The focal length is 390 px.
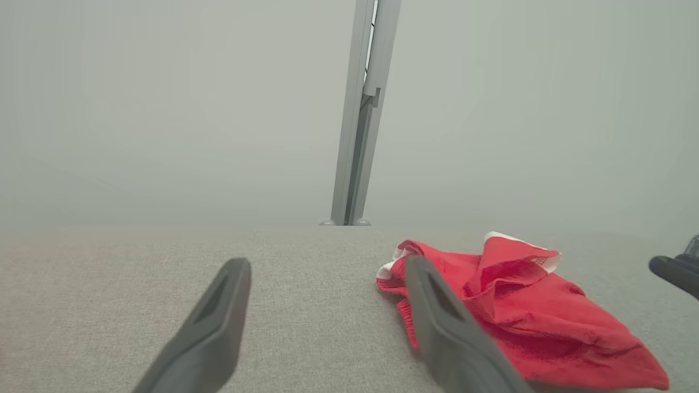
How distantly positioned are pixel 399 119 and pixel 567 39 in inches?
13.62

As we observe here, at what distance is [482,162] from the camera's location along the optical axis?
2.677 ft

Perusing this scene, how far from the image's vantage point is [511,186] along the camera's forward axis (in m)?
0.852

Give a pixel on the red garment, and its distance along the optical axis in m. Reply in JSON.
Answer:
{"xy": [541, 326], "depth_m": 0.251}

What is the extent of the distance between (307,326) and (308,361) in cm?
3.5

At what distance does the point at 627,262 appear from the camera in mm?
491

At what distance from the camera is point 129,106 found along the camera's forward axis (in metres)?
0.621

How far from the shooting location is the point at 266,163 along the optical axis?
709 mm

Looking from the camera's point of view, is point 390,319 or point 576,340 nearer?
point 576,340

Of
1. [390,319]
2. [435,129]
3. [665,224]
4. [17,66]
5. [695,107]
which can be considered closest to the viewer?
[390,319]

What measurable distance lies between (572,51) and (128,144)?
32.29 inches

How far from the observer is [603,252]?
0.509m

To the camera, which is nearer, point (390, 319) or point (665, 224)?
point (390, 319)

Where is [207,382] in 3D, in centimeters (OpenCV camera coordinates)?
(-2.7, 3.5, 6.8)

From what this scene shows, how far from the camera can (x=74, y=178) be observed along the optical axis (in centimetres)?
63.6

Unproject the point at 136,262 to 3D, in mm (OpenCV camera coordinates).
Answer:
(-191, 59, 336)

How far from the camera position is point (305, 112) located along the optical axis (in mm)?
696

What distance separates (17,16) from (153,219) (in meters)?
0.354
